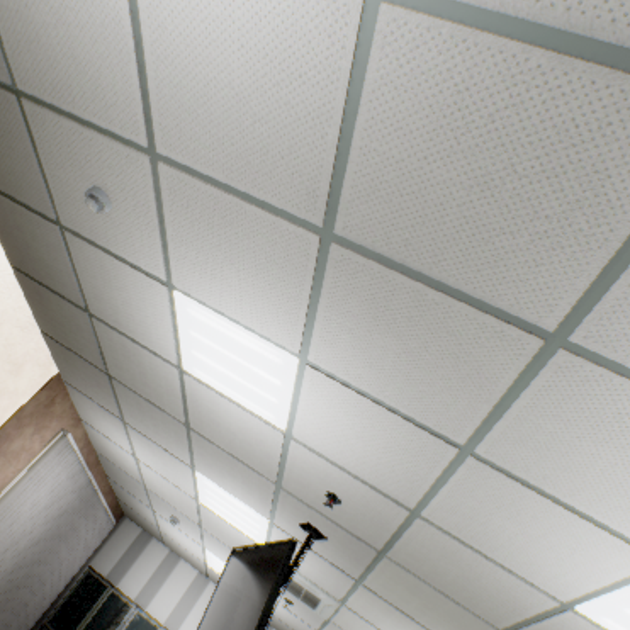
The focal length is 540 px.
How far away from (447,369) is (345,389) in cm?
73

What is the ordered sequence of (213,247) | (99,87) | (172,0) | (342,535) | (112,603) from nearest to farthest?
(172,0) → (99,87) → (213,247) → (342,535) → (112,603)

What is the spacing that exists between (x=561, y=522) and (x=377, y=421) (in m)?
1.04

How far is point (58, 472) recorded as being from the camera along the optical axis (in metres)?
6.88

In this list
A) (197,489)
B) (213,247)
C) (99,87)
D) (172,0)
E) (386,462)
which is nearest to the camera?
(172,0)

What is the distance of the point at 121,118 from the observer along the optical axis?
2593 millimetres

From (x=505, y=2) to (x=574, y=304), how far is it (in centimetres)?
106

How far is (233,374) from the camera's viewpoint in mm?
3799

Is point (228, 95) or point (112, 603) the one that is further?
point (112, 603)

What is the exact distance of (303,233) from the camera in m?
2.51

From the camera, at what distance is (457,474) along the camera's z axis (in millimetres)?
3197

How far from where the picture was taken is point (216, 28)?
6.58 ft

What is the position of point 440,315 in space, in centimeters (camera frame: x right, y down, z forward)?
(52, 0, 243)

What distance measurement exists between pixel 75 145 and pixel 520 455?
287 cm

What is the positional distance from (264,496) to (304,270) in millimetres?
3177

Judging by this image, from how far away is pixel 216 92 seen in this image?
2210 mm

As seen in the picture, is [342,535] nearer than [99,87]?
No

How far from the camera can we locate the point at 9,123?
10.2ft

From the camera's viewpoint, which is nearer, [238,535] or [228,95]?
[228,95]

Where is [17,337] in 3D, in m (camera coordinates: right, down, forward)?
(-3.04, 0.22, 5.20)

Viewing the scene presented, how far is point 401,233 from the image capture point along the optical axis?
7.35 feet

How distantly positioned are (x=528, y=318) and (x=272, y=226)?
45.9 inches

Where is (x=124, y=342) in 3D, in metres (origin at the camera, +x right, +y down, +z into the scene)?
(-1.63, 0.23, 4.44)
